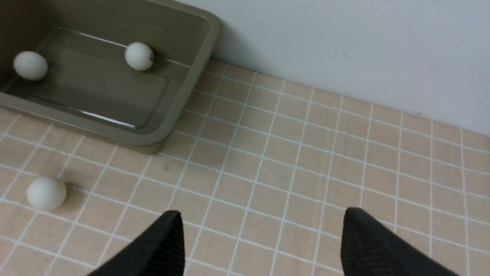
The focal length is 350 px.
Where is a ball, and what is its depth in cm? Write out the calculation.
Location: (29, 61)
Opposite edges: (26, 79), (35, 52)
Apparent size = √((35 - 26)² + (79 - 52)²) = 28 px
True size ≈ 3.8 cm
Depth = focal length · true size / apparent size = 350 · 3.8 / 28 = 47.5 cm
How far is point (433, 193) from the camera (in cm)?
48.8
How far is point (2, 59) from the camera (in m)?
0.483
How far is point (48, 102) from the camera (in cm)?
49.0
